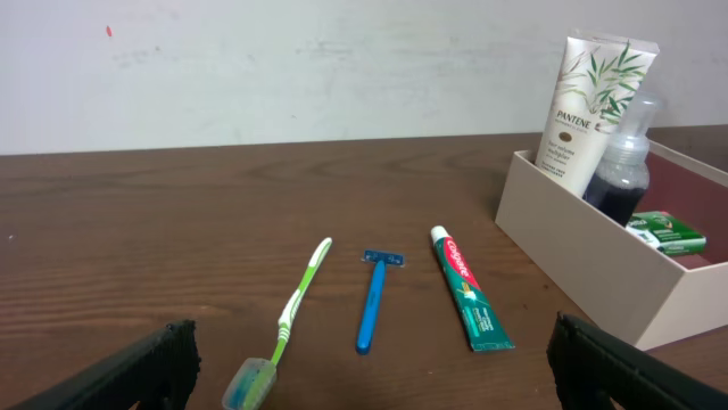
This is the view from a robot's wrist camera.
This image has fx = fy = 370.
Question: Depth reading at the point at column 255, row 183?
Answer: Looks like 49.4 centimeters.

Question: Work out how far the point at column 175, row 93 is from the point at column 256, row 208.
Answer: approx 23.7 centimeters

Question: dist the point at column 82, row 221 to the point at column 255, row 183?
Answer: Approximately 19.5 centimeters.

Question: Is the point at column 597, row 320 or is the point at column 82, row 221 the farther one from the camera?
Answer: The point at column 82, row 221, by depth.

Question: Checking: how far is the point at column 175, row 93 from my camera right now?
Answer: Approximately 53.2 centimeters.

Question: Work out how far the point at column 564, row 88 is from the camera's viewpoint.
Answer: The camera is 32.4 centimeters from the point at column 564, row 88.

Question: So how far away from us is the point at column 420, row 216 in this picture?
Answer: That's 44.3 centimeters.

